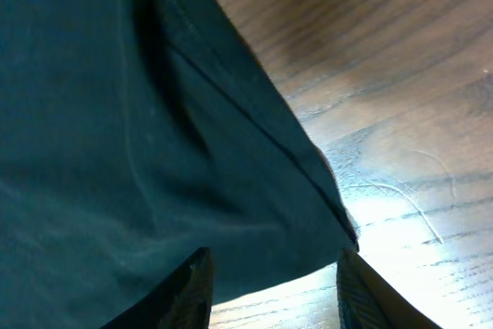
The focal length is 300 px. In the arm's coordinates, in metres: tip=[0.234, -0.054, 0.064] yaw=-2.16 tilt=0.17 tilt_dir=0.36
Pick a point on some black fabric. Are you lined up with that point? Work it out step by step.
Black fabric: at (152, 158)
Spot straight below the gripper: (296, 178)
Offset right in the image ~ -0.086 m
Offset up in the image ~ 0.006 m
Image right, in the arm's axes = (cos(yaw), sin(yaw)) = (cos(-2.16), sin(-2.16)) = (-0.556, -0.831)
Image up, in the arm's axes = (-sin(yaw), cos(yaw)) = (0.831, -0.556)
Move = offset right * image right + offset up * image up = -0.086 * (-0.556, -0.831) + 0.006 * (0.831, -0.556) = (0.053, 0.068) m
Goal = tip + move = (0.234, -0.054) + (0.053, 0.068) = (0.287, 0.014) m
Length of the move = sqrt(0.053**2 + 0.068**2) = 0.086 m
Lined up (within 0.02 m)? 0.086 >= 0.02, so no
